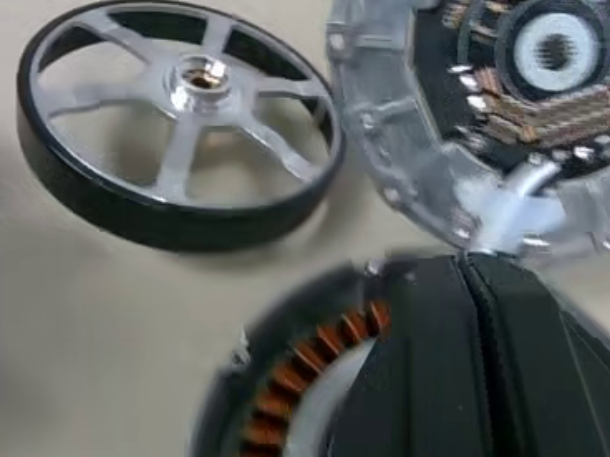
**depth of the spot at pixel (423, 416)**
6.2 cm

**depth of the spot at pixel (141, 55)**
17.6 cm

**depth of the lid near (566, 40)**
13.1 cm

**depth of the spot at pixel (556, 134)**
13.7 cm

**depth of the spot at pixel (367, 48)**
13.5 cm

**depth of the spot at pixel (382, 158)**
14.2 cm

